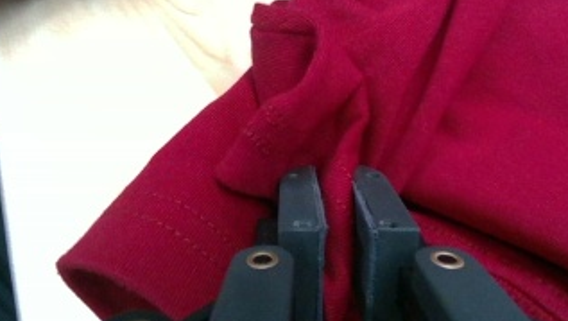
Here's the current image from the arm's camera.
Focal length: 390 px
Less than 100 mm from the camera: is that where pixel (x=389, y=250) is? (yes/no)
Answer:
Yes.
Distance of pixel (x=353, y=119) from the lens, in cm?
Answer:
11.5 cm.
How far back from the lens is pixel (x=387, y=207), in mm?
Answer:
80 mm.
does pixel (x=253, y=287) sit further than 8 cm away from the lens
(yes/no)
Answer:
No.
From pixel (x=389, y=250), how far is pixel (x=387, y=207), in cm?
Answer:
1.0 cm.
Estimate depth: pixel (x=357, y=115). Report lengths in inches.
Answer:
4.5 in.
